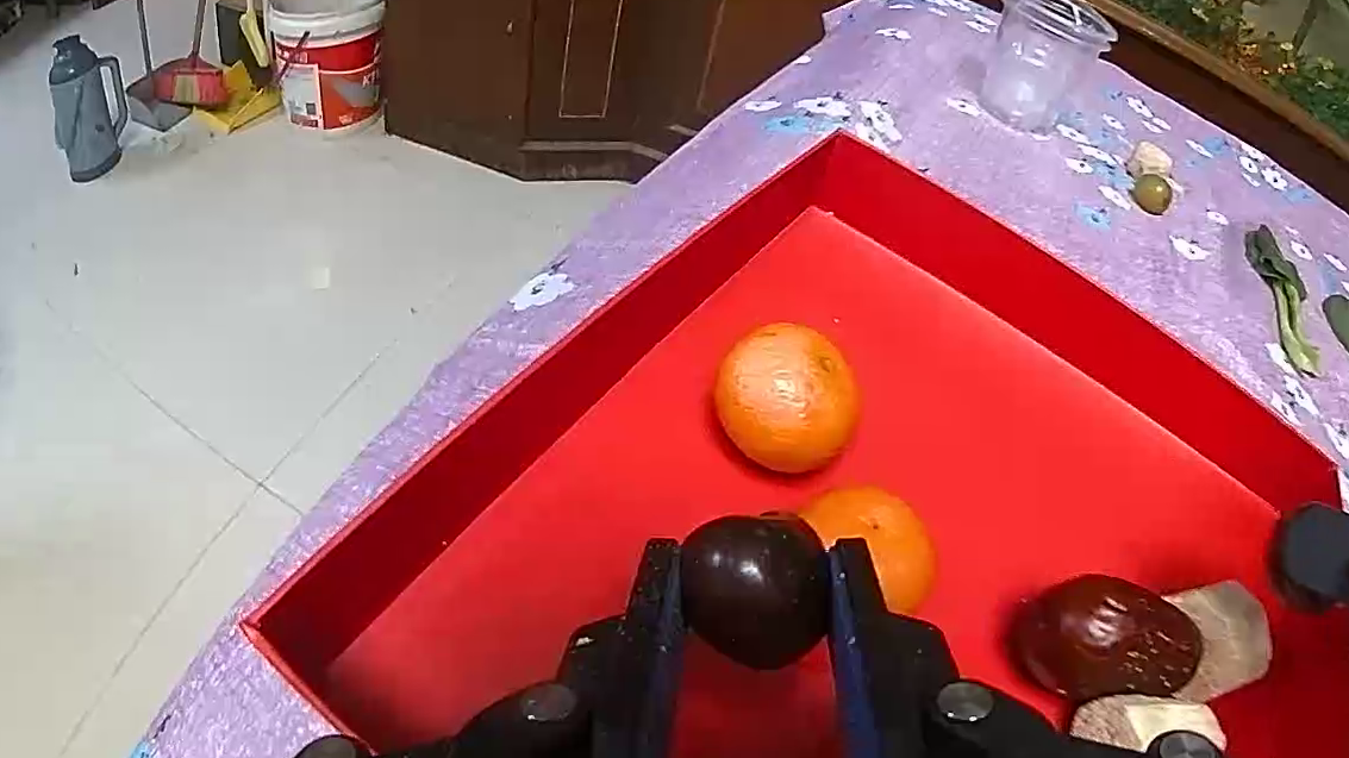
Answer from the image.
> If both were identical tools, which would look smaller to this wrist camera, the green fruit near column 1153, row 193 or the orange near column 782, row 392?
The green fruit.
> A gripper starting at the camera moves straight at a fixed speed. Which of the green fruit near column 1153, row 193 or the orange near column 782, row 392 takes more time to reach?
The green fruit.
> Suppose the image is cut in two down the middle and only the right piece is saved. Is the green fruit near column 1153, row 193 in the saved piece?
Yes.
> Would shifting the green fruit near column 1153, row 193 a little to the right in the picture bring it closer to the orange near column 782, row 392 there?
No.
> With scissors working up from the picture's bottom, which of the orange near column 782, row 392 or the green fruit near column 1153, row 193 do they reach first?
The orange.
